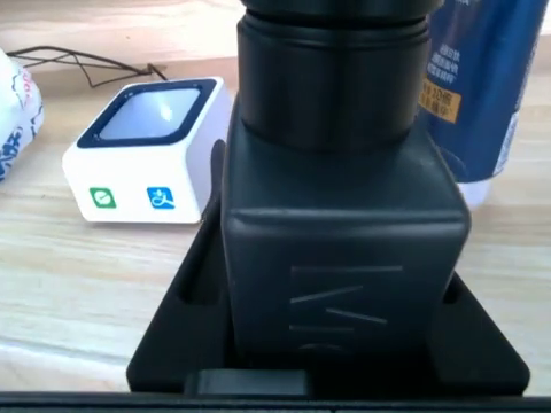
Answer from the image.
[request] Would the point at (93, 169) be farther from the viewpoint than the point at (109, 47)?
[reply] no
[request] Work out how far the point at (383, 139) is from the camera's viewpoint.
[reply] about 2.6 inches
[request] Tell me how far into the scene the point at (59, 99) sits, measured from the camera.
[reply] about 21.3 inches
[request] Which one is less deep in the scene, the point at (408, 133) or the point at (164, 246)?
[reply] the point at (408, 133)
